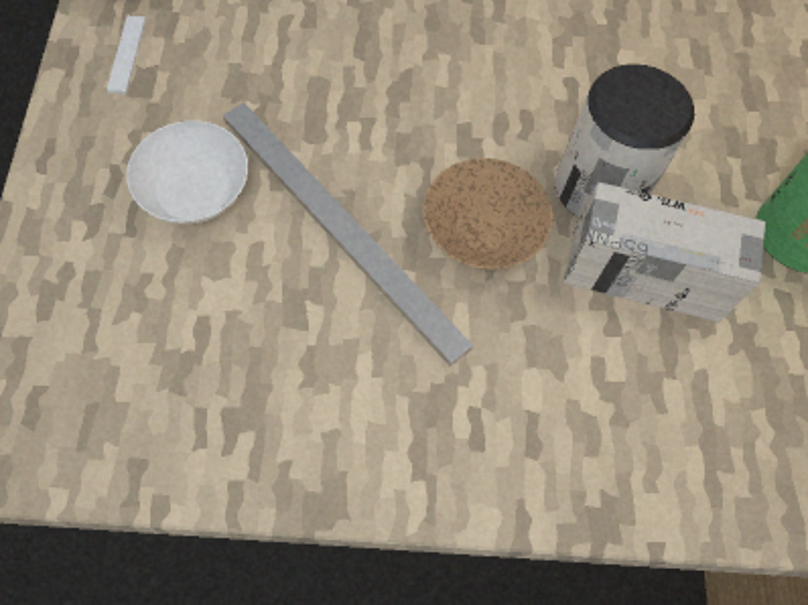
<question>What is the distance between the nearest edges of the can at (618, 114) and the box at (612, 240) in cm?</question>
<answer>0.7</answer>
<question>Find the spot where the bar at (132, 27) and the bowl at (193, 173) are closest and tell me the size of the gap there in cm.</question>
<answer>7.4</answer>
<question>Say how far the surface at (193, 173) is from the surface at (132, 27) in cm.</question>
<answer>17.1</answer>
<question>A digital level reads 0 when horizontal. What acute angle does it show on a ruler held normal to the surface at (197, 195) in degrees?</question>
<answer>90</answer>
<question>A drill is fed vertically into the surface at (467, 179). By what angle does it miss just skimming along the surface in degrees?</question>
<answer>49</answer>
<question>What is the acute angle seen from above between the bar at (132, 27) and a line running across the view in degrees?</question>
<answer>86</answer>
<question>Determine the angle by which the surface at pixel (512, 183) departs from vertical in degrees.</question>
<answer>49</answer>
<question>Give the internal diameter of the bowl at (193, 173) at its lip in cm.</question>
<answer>9.2</answer>
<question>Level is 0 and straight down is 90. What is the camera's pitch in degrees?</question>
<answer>65</answer>
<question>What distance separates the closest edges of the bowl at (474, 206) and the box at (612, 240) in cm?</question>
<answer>2.0</answer>
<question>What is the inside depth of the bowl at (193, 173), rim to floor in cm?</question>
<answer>2.5</answer>
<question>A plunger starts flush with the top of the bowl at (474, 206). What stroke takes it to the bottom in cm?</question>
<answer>2.3</answer>
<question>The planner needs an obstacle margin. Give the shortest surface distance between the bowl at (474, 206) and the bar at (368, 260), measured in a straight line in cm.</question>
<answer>3.3</answer>
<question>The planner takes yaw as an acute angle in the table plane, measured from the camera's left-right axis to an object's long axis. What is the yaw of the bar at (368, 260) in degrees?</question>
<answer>49</answer>
